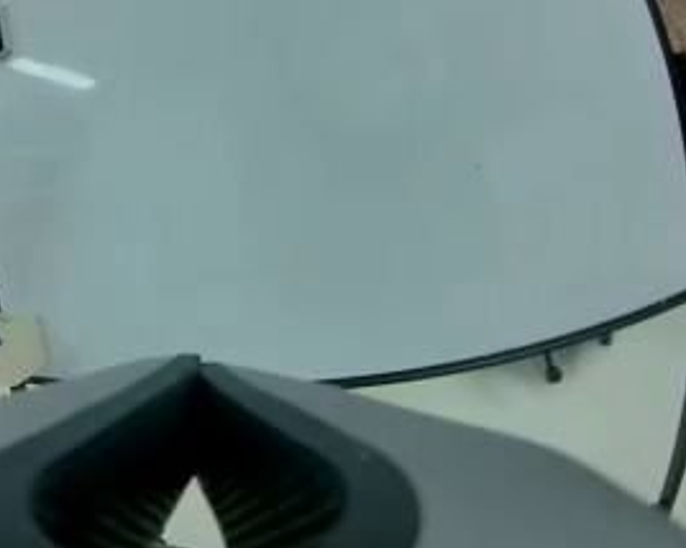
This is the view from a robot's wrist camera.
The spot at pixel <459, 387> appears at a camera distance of 62.1 centimetres.
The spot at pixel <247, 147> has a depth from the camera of 48.8 centimetres.
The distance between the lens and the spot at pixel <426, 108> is 47.2 centimetres.
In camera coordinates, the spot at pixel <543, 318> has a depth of 56.0 centimetres.
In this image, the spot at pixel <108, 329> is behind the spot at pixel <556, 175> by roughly 9.7 centimetres.
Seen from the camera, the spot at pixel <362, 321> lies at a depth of 56.5 centimetres.
